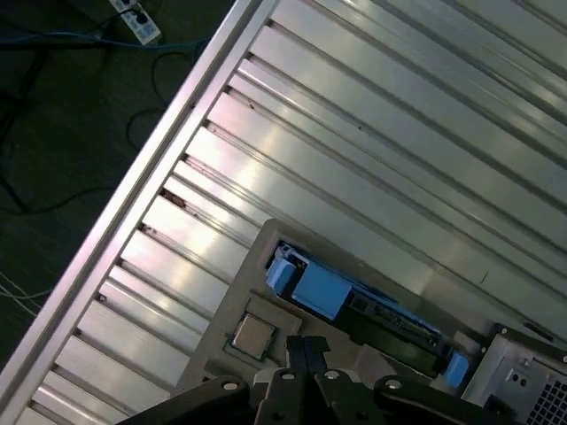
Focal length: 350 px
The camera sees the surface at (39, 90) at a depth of 1152 mm.
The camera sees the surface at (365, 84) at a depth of 355 mm.
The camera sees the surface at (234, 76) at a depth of 350 mm.
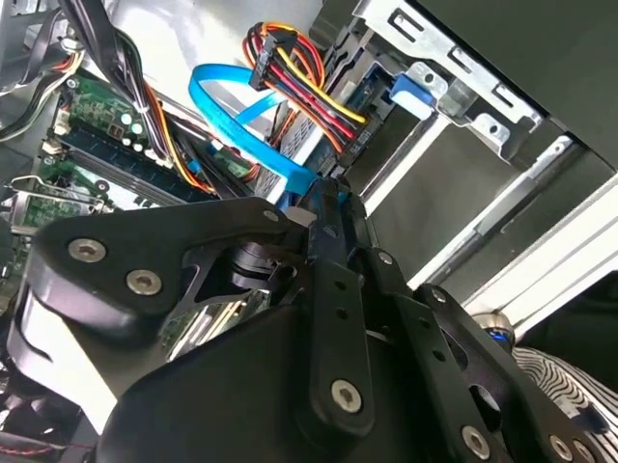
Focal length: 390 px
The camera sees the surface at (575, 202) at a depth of 157 mm.
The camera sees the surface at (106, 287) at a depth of 65 mm.
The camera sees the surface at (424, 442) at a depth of 69 mm.
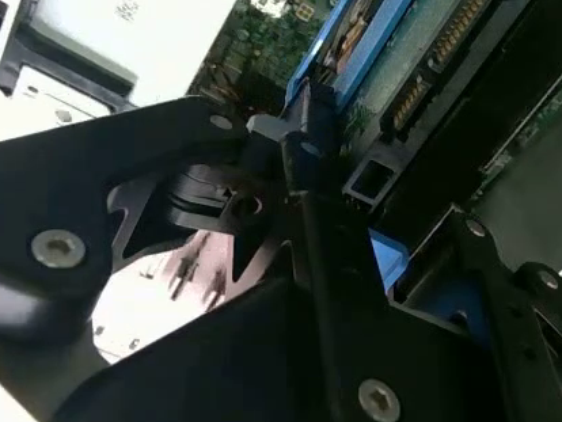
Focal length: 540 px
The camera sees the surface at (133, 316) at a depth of 602 mm.
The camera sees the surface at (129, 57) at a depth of 258 mm.
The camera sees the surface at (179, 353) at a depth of 69 mm.
